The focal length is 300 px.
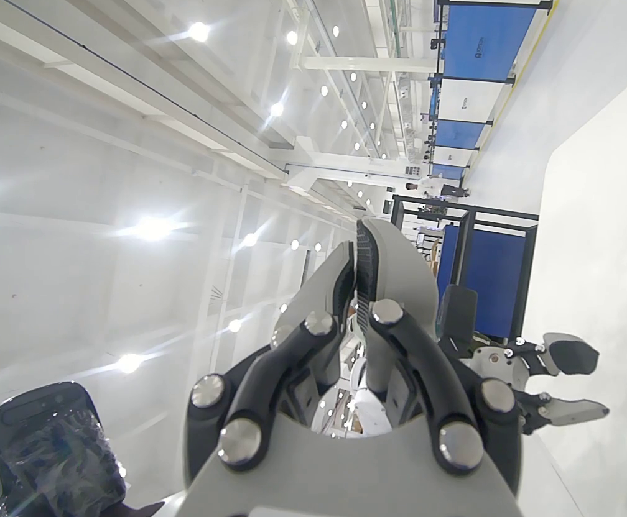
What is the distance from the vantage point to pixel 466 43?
3.482 meters

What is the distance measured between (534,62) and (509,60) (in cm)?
67.0

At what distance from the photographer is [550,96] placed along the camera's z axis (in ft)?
8.237

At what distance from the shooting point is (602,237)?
0.385m

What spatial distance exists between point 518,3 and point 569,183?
3.810 meters

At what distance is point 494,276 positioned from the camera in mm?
1672

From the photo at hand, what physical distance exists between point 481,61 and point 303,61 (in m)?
2.699

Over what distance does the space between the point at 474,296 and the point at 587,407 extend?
0.136 meters

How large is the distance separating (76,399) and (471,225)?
1.430 m

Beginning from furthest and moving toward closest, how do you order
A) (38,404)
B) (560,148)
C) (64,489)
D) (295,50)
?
(295,50) → (560,148) → (38,404) → (64,489)

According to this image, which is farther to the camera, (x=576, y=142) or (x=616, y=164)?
(x=576, y=142)

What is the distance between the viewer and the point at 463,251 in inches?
51.95

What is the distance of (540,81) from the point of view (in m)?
2.817

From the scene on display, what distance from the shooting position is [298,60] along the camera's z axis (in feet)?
15.171

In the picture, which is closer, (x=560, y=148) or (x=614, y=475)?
(x=614, y=475)

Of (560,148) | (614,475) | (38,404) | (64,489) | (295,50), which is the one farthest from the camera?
(295,50)

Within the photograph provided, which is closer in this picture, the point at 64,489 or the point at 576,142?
the point at 64,489

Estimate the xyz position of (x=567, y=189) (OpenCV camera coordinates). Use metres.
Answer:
(0.502, -0.135, 0.519)

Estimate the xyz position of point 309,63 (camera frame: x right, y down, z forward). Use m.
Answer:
(-0.051, -3.175, 4.628)

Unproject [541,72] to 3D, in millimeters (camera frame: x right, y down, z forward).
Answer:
(2502, -2046, 2816)

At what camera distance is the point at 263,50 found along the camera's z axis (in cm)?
414.0

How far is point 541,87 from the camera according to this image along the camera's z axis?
9.186 ft

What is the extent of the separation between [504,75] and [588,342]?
5105mm
